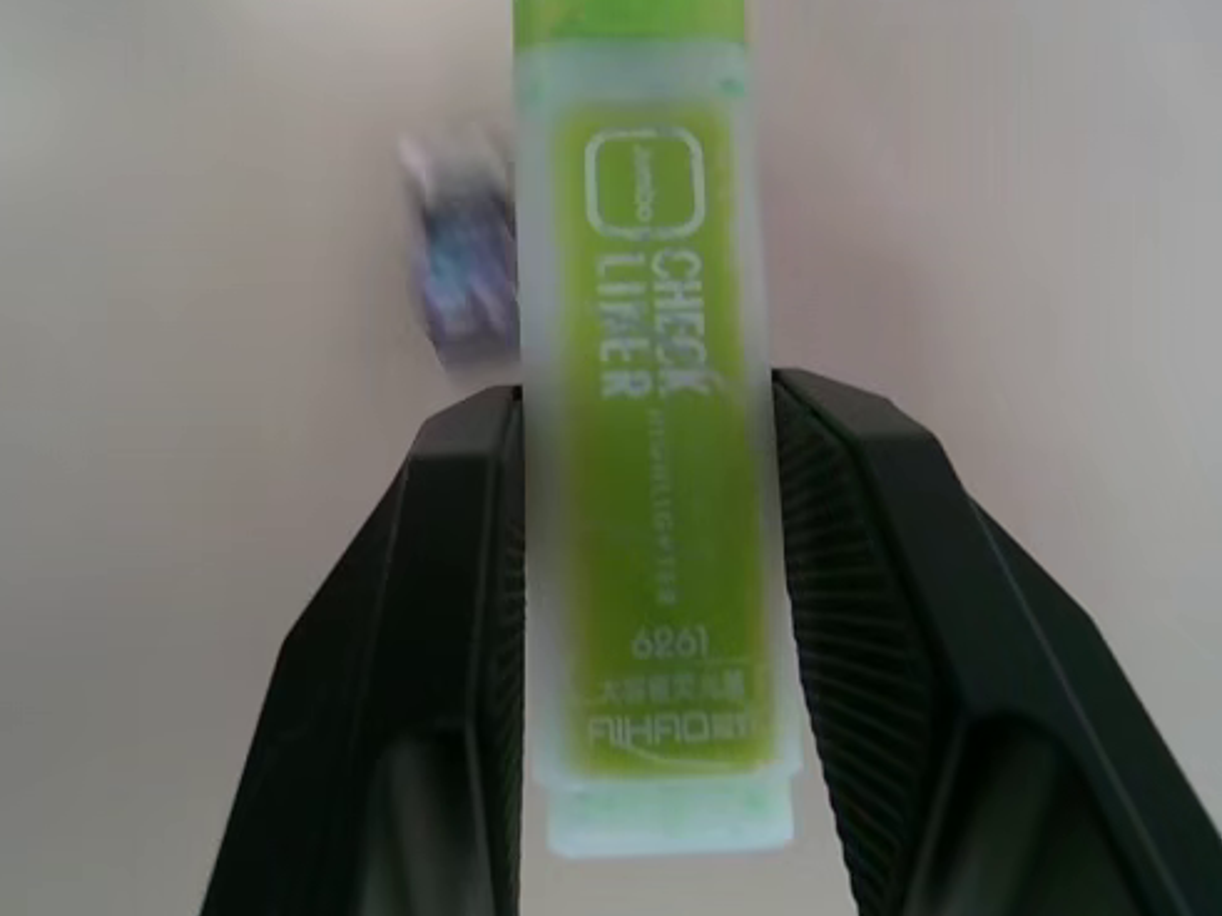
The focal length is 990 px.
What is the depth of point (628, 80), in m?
0.094
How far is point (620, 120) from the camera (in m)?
0.094
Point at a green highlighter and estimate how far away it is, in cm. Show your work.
Pixel: (640, 294)
Edge pixels: (523, 317), (762, 303)
Size in pixels = √((762 − 523)² + (317 − 303)²) = 239 px
True size ≈ 2.2 cm
Distance from the camera = focal length × true size ÷ size in pixels = 990 × 2.2 ÷ 239 = 9.1 cm
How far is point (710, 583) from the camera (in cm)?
8.6
